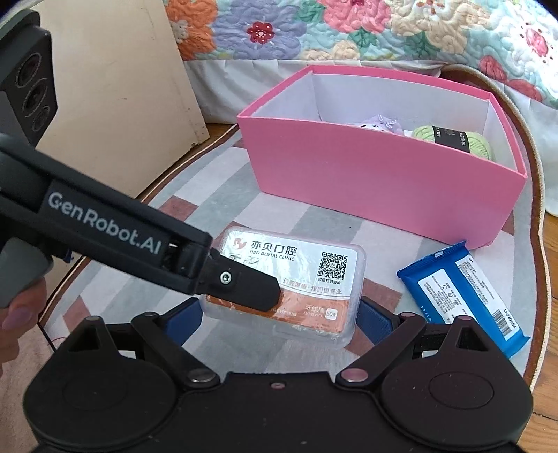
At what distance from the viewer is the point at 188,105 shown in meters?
0.406

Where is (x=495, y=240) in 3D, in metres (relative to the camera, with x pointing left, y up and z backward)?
(-0.250, 0.002, -0.220)

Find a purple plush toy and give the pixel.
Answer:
(380, 124)

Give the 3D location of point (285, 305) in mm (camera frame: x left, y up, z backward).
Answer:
(-4, -31, -122)

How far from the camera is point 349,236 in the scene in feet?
0.865

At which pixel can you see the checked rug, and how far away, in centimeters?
(216, 195), 34.6 centimeters

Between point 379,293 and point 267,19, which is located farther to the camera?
point 267,19

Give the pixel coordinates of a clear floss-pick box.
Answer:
(289, 275)

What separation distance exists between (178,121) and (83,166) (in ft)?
0.612

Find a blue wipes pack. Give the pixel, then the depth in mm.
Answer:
(460,296), 178 mm

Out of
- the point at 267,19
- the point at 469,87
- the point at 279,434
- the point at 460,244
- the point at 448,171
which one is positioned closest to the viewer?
the point at 279,434

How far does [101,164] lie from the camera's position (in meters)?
0.314

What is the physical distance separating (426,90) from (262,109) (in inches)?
9.23

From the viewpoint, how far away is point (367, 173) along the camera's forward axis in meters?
0.222

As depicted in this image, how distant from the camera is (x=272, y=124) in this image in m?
0.233

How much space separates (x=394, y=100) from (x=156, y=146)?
391 millimetres

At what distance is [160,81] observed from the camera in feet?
1.107

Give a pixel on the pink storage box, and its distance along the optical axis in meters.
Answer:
(366, 174), 0.225 meters

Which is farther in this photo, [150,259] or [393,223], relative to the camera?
[393,223]

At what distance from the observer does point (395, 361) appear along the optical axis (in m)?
0.062

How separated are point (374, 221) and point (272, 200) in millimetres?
125

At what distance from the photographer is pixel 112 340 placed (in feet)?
0.213
